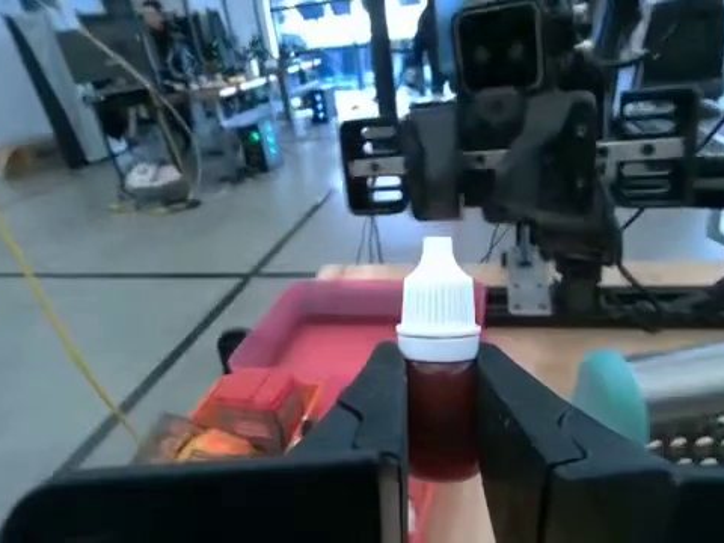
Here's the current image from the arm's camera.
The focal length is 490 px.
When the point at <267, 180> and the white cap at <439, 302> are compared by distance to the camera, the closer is the white cap at <439, 302>.
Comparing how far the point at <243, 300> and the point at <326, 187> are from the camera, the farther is the point at <326, 187>.
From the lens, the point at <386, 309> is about 0.6 metres away.
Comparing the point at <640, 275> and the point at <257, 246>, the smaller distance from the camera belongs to the point at <640, 275>.
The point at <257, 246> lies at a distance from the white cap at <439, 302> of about 3.2 metres.
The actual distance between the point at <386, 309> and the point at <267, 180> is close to 4.2 metres.
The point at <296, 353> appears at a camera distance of 0.6 metres.
